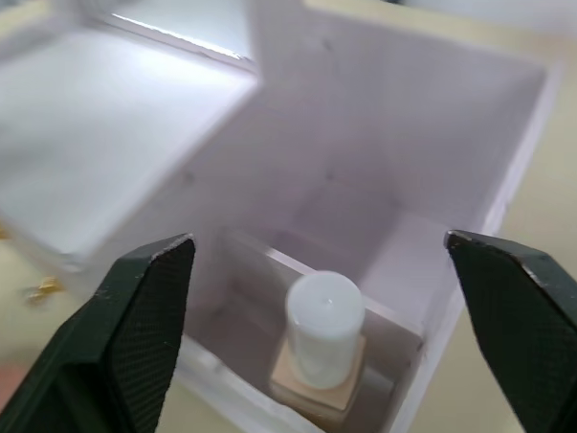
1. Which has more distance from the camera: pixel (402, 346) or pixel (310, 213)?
Pixel (310, 213).
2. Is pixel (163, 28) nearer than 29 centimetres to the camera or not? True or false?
True.
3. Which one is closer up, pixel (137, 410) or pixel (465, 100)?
Pixel (137, 410).
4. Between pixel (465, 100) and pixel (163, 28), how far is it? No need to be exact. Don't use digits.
Seventeen centimetres.
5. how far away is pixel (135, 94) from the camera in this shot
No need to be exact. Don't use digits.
Eighteen centimetres.
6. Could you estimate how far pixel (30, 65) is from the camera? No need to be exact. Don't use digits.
Twenty-one centimetres.
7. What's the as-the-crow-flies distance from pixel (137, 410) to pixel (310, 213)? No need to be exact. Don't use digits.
Twenty-one centimetres.
